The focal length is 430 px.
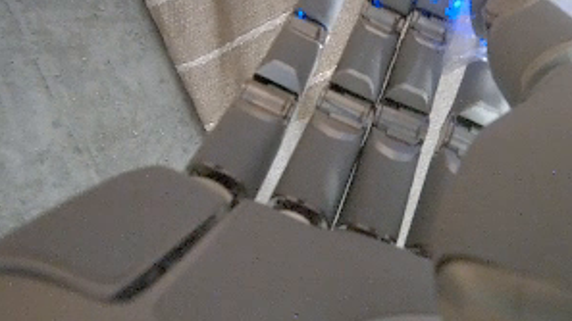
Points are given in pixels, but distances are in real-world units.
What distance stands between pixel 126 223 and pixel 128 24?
79.8cm

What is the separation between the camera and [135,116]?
0.784m

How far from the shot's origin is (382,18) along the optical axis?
0.123 meters

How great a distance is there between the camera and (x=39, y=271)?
0.065 meters

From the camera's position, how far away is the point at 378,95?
0.116 meters

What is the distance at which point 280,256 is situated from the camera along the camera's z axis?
0.068 meters

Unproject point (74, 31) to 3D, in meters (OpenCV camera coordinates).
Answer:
(-0.293, -0.177, 0.718)

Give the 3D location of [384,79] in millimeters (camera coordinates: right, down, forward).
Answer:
(28, -21, 118)

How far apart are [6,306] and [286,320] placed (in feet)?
0.105

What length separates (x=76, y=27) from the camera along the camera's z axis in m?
0.721

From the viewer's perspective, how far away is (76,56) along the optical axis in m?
0.713

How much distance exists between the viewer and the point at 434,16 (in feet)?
0.392

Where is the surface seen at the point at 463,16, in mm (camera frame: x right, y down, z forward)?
(53, -40, 117)

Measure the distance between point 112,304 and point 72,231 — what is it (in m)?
0.014

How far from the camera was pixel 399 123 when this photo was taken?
11.3 centimetres
